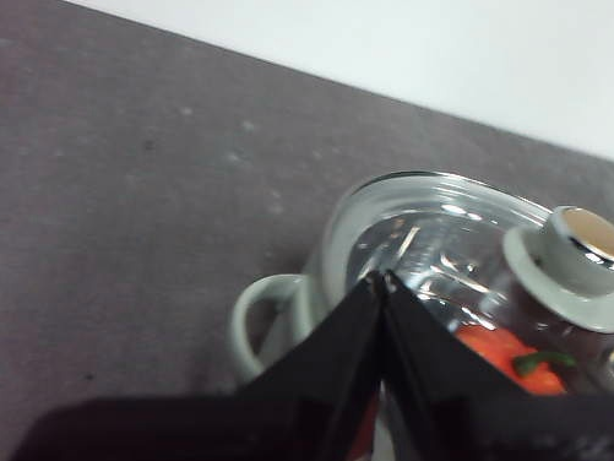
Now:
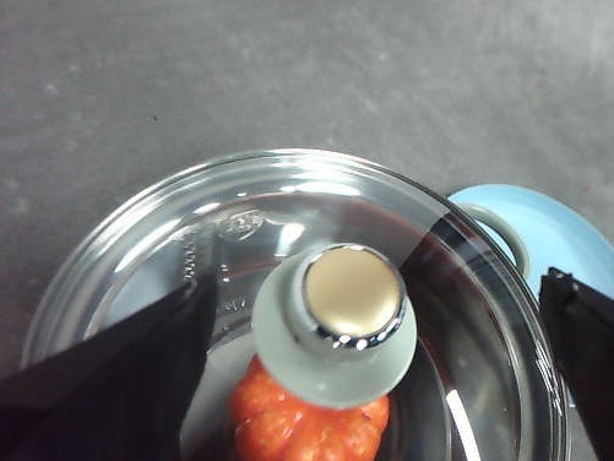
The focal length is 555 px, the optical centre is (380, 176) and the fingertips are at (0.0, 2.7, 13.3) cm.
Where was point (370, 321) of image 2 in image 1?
[613, 254]
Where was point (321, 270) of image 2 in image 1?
[574, 216]
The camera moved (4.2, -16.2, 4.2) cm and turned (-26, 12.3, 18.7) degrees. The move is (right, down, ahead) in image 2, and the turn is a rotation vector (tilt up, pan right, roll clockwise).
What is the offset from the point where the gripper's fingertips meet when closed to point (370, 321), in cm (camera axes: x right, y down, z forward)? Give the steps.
In image 1: (613, 254)
Lens distortion: small
With the camera's turn undone = (613, 254) rotated by (26, -12.3, -18.7) degrees = (464, -59)
Disparity in y = -59 - 321 = -380 px
Pixels from centre = -59 - 176 = -235 px
Depth = (focal length * move down - pixels from centre * move ahead) / disparity = (555 * (-16.2) - (-235) * 4.2) / (-380) = (-8991 - (-987)) / (-380) = -8004 / (-380) = 21.1 cm
Right of the camera = (x - centre x) * depth / focal length = (370 - 380) * 21.1 / 555 = -0.4 cm
Down from the camera = (y - centre y) * depth / focal length = (321 - 176) * 21.1 / 555 = 5.5 cm
From the fingertips = (right, down, depth) - fingertips = (-0.4, 5.5, 21.1) - (0.0, 2.7, 13.3) = (-0.4, 2.8, 7.8) cm
Would closing now pinch that exact spot? no
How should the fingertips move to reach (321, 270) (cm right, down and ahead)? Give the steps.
In image 1: (574, 216)
Lens distortion: small
With the camera's turn undone = (574, 216) rotated by (26, -12.3, -18.7) degrees = (420, -89)
Disparity in y = -89 - 270 = -359 px
Pixels from centre = -89 - 176 = -265 px
Depth = (focal length * move down - pixels from centre * move ahead) / disparity = (555 * (-16.2) - (-265) * 4.2) / (-359) = (-8991 - (-1113)) / (-359) = -7878 / (-359) = 21.9 cm
Right of the camera = (x - centre x) * depth / focal length = (321 - 380) * 21.9 / 555 = -2.3 cm
Down from the camera = (y - centre y) * depth / focal length = (270 - 176) * 21.9 / 555 = 3.7 cm
From the fingertips = (right, down, depth) - fingertips = (-2.3, 3.7, 21.9) - (0.0, 2.7, 13.3) = (-2.3, 1.0, 8.6) cm
Would closing now pinch that exact spot? no
